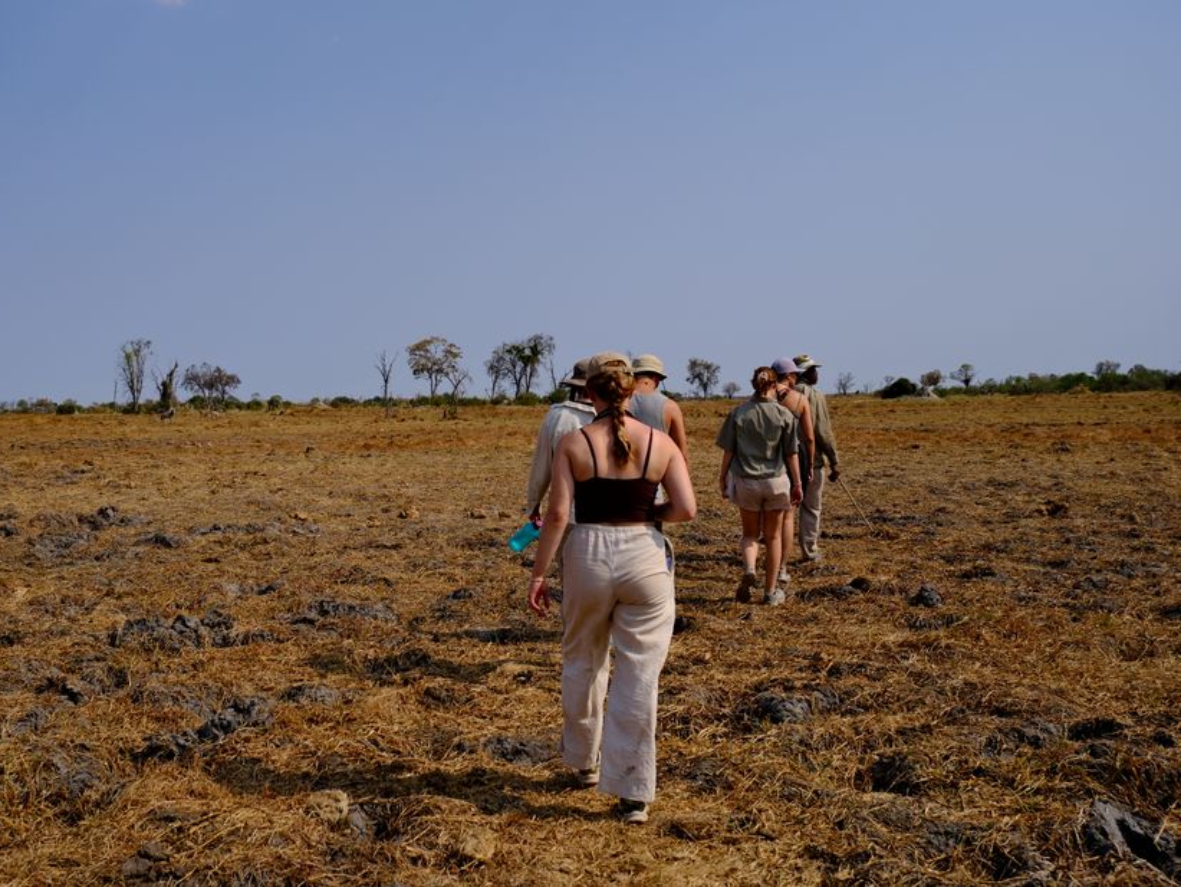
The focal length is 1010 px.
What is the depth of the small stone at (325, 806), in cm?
453.5
